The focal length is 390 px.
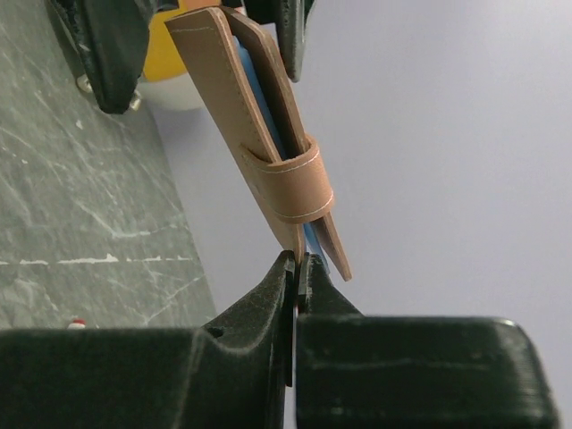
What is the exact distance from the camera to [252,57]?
11.7cm

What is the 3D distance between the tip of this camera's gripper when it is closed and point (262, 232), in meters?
0.590

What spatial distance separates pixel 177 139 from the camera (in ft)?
2.564

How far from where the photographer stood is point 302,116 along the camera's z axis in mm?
737

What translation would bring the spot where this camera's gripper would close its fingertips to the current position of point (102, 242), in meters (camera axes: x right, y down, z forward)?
(-0.215, 0.014, 0.310)

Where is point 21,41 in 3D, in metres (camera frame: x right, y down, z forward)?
(-0.293, -0.193, 0.451)

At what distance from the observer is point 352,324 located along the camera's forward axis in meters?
0.034

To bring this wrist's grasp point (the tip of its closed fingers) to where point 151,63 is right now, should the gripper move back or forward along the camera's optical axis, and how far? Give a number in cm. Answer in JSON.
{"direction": "forward", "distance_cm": 35.8}

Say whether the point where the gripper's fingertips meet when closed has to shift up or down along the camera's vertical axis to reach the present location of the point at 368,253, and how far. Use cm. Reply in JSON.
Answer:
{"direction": "down", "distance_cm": 5.3}

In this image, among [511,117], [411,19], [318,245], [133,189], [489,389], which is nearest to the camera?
[489,389]

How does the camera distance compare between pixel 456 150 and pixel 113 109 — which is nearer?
pixel 113 109

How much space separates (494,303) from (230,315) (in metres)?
0.690

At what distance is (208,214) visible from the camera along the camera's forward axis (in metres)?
0.757

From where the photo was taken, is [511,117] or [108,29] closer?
[108,29]

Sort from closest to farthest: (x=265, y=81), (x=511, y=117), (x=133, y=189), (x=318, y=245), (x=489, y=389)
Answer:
(x=489, y=389) → (x=265, y=81) → (x=318, y=245) → (x=133, y=189) → (x=511, y=117)

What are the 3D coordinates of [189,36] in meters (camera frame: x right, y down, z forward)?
(-0.029, -0.054, 0.120)

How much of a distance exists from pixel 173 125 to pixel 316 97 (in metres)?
0.288

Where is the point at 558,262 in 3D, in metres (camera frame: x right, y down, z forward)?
(0.468, 0.082, 0.627)

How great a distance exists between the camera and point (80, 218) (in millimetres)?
436

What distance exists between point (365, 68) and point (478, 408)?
76.2 cm

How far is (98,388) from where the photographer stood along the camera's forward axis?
0.104 feet

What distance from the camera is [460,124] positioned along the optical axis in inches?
26.58

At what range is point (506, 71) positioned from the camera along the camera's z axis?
66.1 cm

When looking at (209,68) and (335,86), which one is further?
(335,86)

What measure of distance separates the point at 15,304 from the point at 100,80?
0.256 metres

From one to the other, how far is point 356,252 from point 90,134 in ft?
1.494

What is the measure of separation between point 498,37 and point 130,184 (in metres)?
0.673
